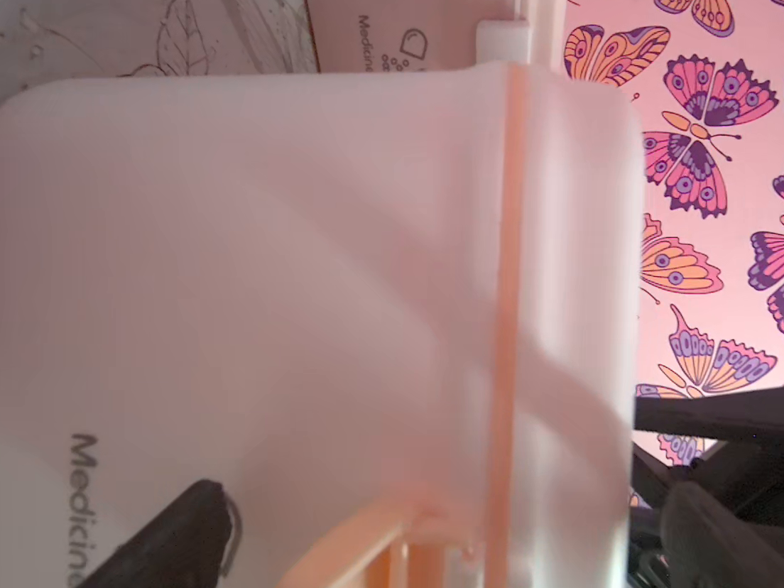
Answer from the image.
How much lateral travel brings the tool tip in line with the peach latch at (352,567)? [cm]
For the fingers to line up with the peach latch at (352,567), the hand should shift 1.5 centimetres to the left.

